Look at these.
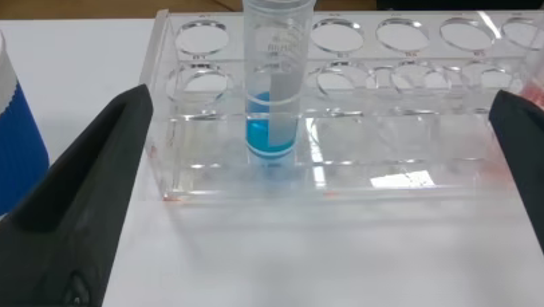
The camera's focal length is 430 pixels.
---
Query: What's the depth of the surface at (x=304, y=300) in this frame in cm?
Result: 21.3 cm
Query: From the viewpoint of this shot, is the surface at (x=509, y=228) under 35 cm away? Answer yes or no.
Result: yes
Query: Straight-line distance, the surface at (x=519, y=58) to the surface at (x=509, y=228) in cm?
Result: 9.3 cm
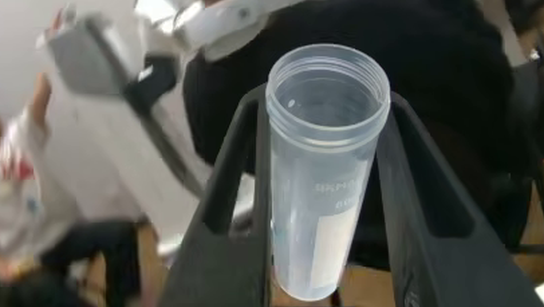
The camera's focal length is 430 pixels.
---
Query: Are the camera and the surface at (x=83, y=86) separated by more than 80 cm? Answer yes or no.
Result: yes
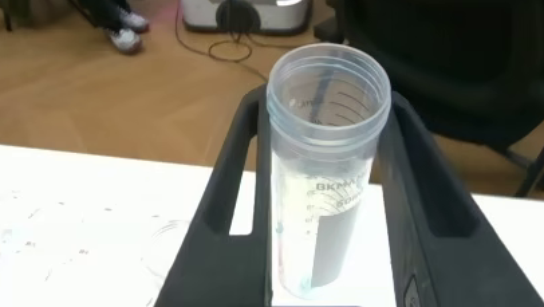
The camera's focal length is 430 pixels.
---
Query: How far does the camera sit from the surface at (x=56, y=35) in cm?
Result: 202.6 cm
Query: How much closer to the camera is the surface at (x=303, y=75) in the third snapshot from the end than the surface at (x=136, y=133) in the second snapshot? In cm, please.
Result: 160.1 cm
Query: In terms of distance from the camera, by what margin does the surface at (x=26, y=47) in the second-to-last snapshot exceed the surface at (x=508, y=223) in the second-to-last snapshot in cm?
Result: 203.3 cm
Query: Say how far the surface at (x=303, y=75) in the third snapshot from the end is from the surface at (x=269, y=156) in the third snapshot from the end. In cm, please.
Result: 5.4 cm
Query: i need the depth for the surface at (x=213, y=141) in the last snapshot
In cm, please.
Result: 146.1 cm
